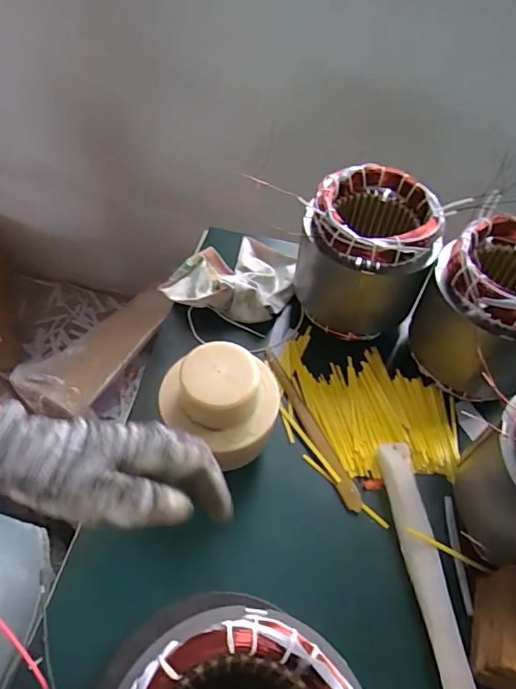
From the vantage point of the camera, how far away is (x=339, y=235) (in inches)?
20.22

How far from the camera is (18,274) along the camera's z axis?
152.1 cm

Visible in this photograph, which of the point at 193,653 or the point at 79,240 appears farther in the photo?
the point at 79,240

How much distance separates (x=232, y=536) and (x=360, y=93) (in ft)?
4.125

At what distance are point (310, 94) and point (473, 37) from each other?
0.463 metres

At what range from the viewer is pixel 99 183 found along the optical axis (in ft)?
4.701

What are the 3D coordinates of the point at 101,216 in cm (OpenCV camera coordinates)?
(-47.9, -39.3, 150.1)

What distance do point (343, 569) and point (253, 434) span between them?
167 mm

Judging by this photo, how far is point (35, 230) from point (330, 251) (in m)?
1.245

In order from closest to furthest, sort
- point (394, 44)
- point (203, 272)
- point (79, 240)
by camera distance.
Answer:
point (203, 272)
point (394, 44)
point (79, 240)

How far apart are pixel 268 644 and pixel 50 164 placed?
1.445 m

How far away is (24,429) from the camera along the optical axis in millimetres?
273

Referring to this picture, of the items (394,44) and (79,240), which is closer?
(394,44)

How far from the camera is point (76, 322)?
152.7cm

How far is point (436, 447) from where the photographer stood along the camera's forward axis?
53.3cm

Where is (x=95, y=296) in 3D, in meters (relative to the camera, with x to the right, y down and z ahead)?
(-0.523, -0.154, 1.575)

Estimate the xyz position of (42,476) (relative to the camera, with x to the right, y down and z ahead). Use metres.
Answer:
(-0.116, 0.071, 0.264)

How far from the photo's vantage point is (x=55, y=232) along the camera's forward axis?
151.0 centimetres

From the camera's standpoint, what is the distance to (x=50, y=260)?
60.56 inches

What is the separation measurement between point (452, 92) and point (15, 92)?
1.120 m

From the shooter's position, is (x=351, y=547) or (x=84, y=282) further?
(x=84, y=282)

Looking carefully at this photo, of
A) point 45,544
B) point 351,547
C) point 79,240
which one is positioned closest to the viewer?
point 351,547

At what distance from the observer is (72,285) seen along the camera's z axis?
1.570 metres
